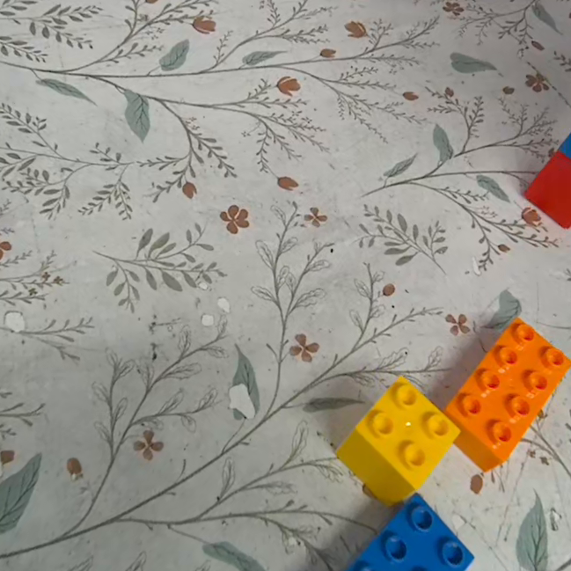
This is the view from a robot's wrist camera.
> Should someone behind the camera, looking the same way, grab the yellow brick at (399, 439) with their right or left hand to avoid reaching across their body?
right
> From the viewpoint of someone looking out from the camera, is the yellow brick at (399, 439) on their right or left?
right
